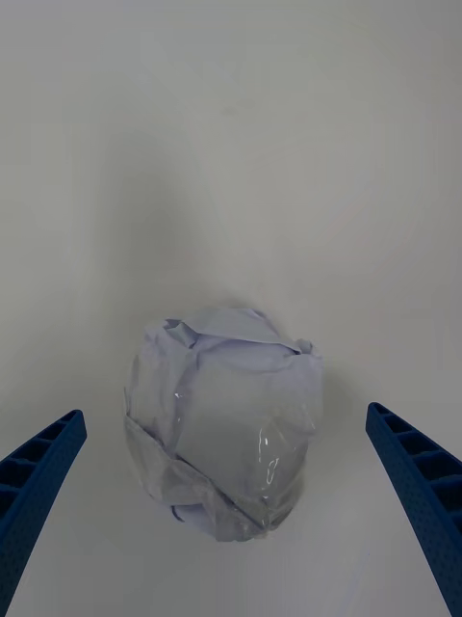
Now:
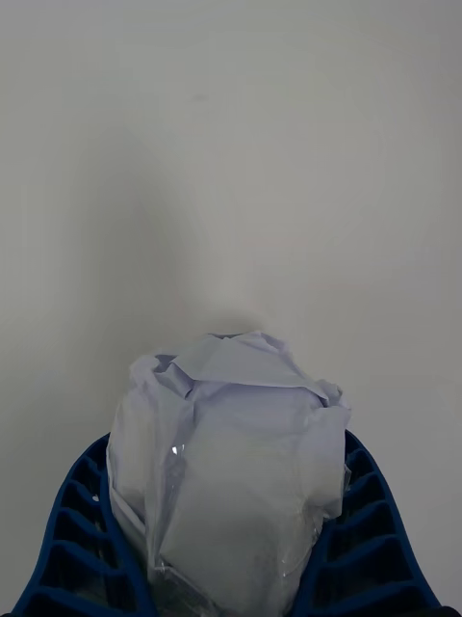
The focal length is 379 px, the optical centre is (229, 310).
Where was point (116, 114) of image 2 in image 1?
[156, 128]
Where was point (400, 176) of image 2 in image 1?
[398, 177]
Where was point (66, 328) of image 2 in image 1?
[120, 306]
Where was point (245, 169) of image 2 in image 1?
[264, 173]
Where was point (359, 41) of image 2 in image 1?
[363, 59]
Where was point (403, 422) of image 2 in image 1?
[396, 384]
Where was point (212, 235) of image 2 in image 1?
[237, 230]
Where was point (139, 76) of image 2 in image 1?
[174, 95]
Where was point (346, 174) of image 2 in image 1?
[351, 176]
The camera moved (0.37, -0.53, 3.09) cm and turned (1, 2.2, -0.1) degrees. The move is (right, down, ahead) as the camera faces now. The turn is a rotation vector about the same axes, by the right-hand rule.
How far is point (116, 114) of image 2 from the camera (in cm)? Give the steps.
Match in image 1: (156, 128)
Lens distortion: small
With the camera's turn undone = (156, 128) rotated by (-1, -2.2, 0.1) degrees = (142, 134)
Shift in x = 142 - 116 = 26 px
Pixels from centre = 142 - 229 = -87 px
Depth = (focal length * move right - pixels from centre * move ahead) / shift = (379 * 0.37 - (-87) * 3.09) / 26 = (140.23 - (-268.83)) / 26 = 409.06 / 26 = 15.7 cm
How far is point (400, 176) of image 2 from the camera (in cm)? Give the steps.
Match in image 1: (398, 177)
Lens distortion: small
With the camera's turn undone = (398, 177) rotated by (-1, -2.2, 0.1) degrees = (380, 187)
Shift in x = 380 - 400 = -20 px
Pixels from centre = 380 - 229 = 151 px
Depth = (focal length * move right - pixels from centre * move ahead) / shift = (379 * 0.37 - 151 * 3.09) / (-20) = (140.23 - 466.59) / (-20) = -326.36 / (-20) = 16.3 cm
